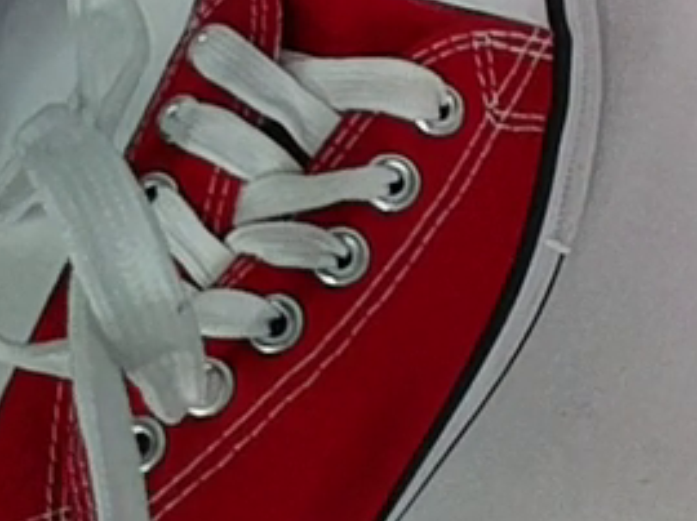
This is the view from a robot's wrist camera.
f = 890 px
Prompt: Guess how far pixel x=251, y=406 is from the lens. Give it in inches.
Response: approx. 5.6 inches

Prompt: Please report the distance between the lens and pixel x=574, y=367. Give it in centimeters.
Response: approx. 18.4 centimeters

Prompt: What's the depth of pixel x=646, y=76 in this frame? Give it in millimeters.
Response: approx. 192 millimeters

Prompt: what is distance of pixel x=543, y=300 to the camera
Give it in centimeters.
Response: approx. 18.6 centimeters

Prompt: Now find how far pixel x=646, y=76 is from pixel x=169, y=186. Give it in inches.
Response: approx. 4.3 inches

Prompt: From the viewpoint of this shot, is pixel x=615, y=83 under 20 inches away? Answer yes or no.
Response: yes

